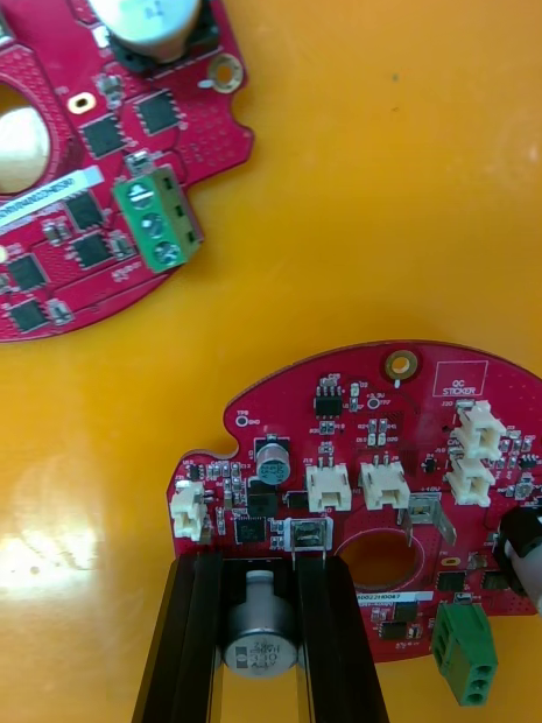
> distance from camera to the round red board at pixel 356,435?
95 millimetres
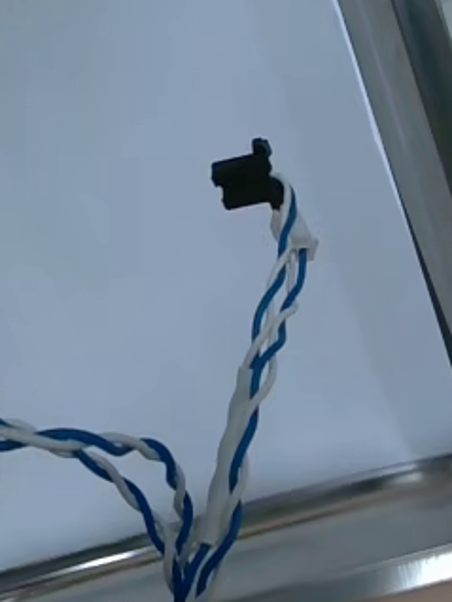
> distance from camera to the point at 290,565?
245 millimetres
